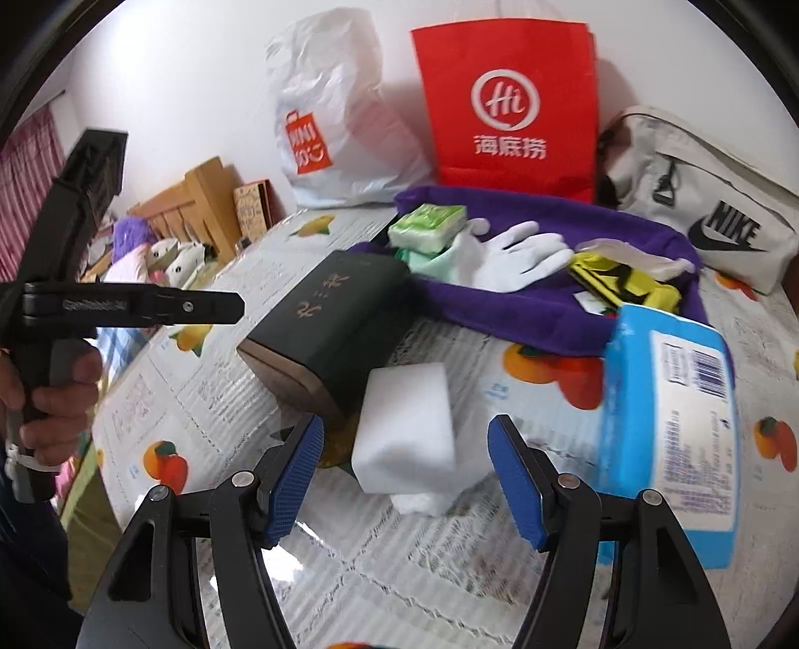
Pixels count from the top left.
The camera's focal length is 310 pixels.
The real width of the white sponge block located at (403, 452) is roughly 5 cm.
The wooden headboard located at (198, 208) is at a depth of 79 cm.
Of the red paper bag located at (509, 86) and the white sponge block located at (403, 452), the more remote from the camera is the red paper bag.
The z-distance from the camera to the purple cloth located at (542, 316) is 20 cm.
